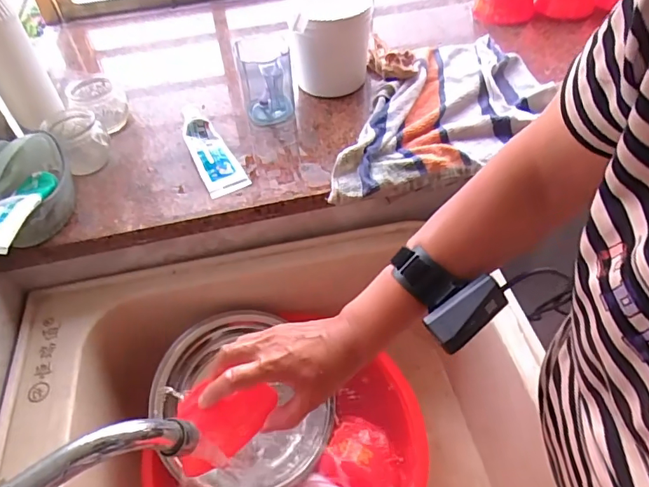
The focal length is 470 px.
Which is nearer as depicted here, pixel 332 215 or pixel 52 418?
pixel 52 418

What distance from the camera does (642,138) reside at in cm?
23.4

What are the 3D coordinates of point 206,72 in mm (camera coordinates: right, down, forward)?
(-293, -423, 1144)

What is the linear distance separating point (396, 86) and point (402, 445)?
0.489 metres

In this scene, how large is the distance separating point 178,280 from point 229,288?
0.224 ft

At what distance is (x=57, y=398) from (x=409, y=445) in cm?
40.6

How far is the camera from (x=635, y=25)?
25.4cm

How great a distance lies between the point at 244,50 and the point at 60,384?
0.826 m

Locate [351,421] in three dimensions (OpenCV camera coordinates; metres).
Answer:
(0.034, 0.224, 0.605)

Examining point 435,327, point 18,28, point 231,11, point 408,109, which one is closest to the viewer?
point 435,327

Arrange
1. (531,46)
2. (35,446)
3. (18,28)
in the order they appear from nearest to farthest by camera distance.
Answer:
(35,446), (18,28), (531,46)

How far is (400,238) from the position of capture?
2.119 feet

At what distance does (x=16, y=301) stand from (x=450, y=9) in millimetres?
1065

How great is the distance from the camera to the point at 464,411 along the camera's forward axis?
67.6 centimetres

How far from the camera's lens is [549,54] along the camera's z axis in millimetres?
800

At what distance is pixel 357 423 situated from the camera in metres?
0.605

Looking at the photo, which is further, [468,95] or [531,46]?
[531,46]

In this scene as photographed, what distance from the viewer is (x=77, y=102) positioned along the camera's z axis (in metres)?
0.793

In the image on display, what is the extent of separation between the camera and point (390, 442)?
59.2cm

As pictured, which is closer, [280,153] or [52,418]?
[52,418]

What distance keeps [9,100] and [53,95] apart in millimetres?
57

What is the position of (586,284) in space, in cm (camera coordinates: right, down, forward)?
(14.8, 2.3, 27.4)

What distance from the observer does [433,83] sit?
720 mm
